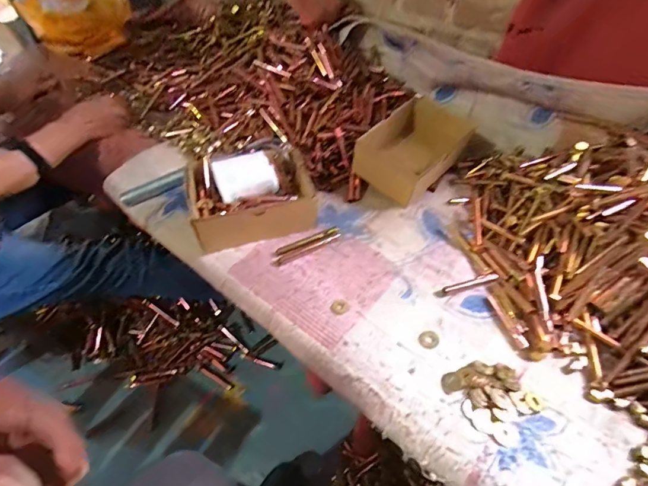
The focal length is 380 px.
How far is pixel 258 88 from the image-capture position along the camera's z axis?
2.576 feet

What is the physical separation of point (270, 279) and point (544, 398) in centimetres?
38.3

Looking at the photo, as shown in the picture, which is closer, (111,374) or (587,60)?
(587,60)

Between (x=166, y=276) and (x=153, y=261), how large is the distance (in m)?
0.06

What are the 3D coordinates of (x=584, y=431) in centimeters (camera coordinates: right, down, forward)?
(29.2, 21.1, 40.2)

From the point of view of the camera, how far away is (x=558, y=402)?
42.6 centimetres

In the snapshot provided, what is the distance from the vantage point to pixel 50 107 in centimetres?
88.2

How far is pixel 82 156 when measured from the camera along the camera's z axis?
2.670 feet

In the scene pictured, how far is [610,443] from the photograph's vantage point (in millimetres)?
394

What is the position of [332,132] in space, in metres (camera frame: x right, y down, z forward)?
(0.018, -0.214, 0.729)

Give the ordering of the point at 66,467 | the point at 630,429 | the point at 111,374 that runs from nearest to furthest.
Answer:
the point at 66,467
the point at 630,429
the point at 111,374

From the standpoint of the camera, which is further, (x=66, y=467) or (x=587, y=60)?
(x=587, y=60)

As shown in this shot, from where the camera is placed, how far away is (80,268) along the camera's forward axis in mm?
819

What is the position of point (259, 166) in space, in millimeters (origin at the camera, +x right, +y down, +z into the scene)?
(-99, -120, 600)

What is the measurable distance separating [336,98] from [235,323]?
0.65 metres

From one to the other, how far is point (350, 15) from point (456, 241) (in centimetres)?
58.3

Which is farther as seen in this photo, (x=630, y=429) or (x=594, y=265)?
(x=594, y=265)

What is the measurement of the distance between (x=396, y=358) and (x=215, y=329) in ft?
2.31

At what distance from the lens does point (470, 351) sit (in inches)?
18.53

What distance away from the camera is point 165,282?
1.01 m

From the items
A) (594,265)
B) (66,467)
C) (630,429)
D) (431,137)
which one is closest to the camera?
(66,467)

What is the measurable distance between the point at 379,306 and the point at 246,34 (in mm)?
732

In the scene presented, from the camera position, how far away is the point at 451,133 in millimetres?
775
